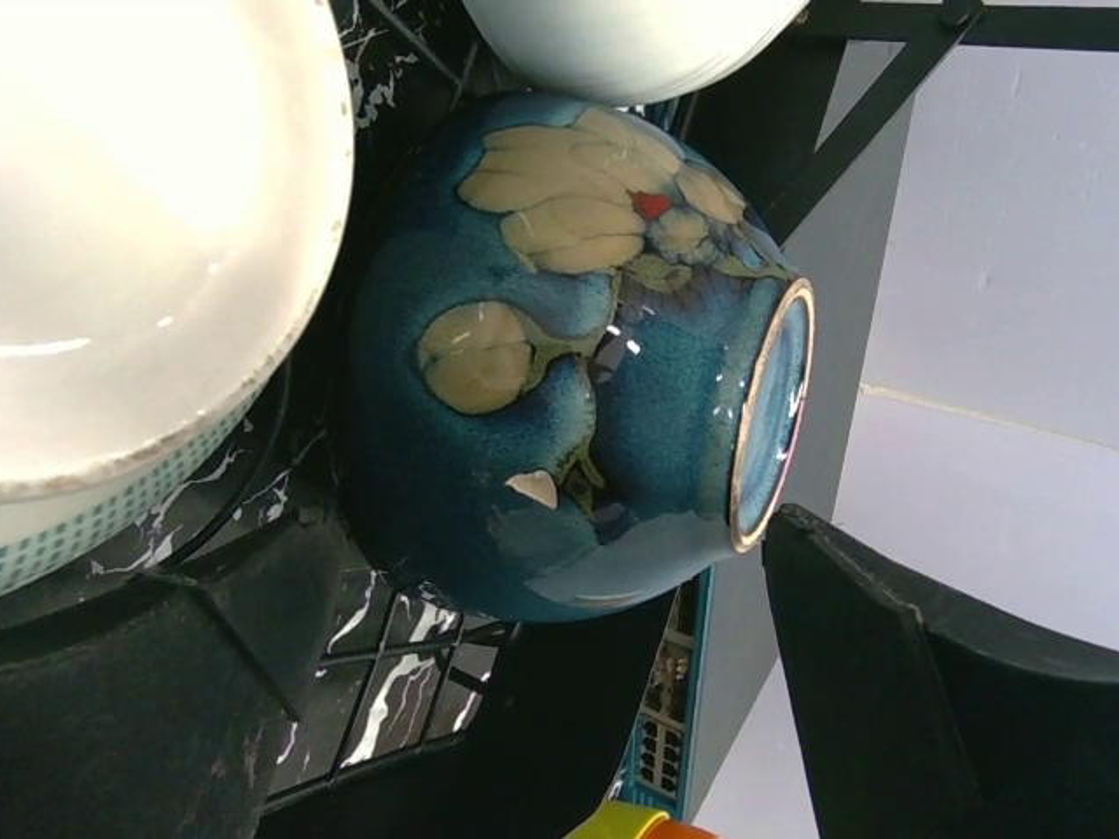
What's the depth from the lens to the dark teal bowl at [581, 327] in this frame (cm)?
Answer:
12.4 centimeters.
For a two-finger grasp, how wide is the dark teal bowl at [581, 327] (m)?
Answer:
Approximately 0.087 meters.
